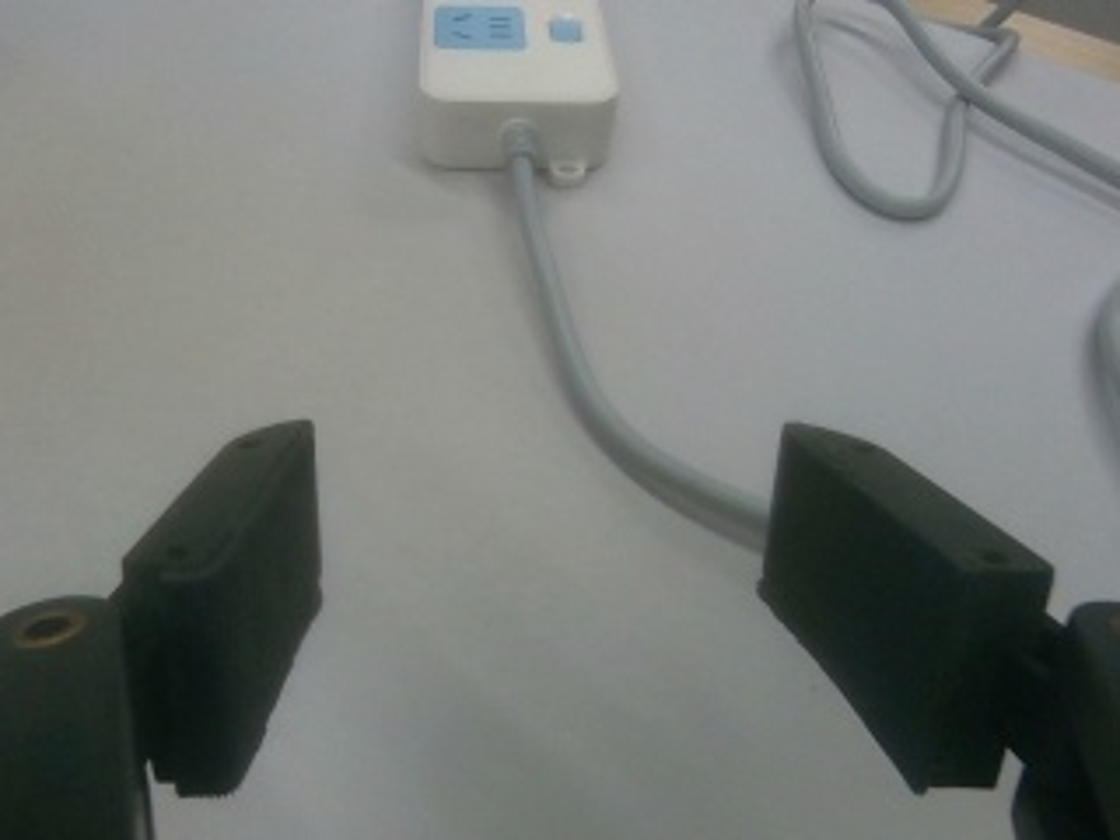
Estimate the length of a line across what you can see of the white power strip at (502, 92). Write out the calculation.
True size ≈ 6.8 cm
Endpoints: (421, 92), (617, 92)
Size in pixels = 617 - 421 = 196 px
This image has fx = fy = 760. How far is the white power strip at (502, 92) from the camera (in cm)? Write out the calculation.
Depth = focal length * true size / size in pixels = 760 * 6.8 / 196 = 26.4 cm
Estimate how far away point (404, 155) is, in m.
0.287
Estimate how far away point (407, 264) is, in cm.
25.0
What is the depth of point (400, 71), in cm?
32.3
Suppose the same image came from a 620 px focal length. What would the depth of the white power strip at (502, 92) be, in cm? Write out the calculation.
Depth = focal length * true size / size in pixels = 620 * 6.8 / 196 = 21.5 cm
